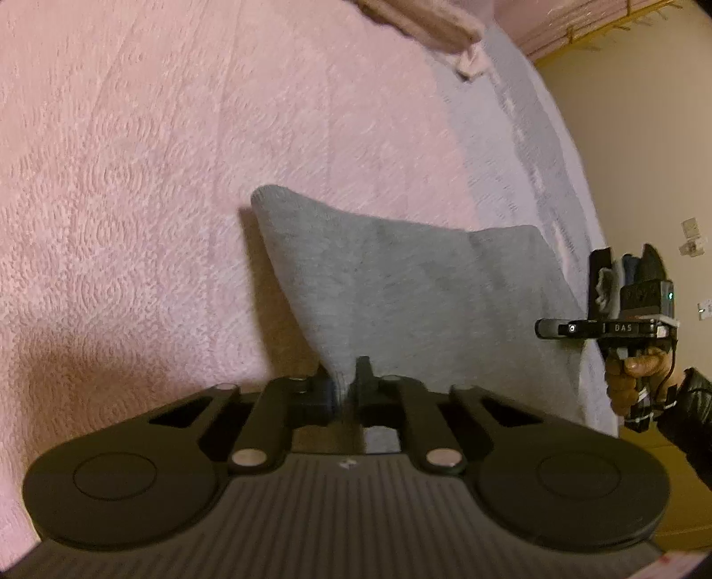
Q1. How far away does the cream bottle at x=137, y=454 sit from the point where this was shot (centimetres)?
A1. No cream bottle in this image

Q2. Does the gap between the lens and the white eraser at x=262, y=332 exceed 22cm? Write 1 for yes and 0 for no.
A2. White eraser not found

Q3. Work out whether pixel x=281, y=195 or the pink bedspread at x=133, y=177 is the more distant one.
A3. Pixel x=281, y=195

